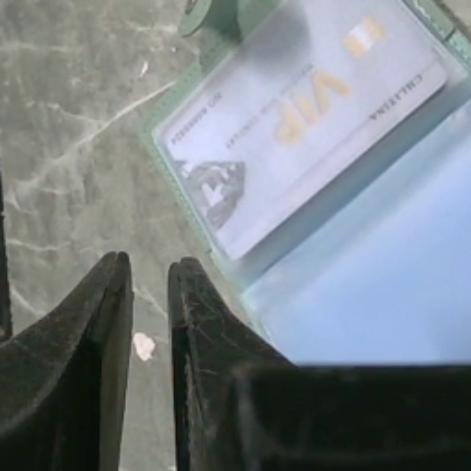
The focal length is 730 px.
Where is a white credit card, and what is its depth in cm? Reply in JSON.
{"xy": [340, 63], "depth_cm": 21.5}
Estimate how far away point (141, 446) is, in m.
0.259
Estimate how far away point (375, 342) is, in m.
0.205
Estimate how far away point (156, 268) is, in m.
0.263
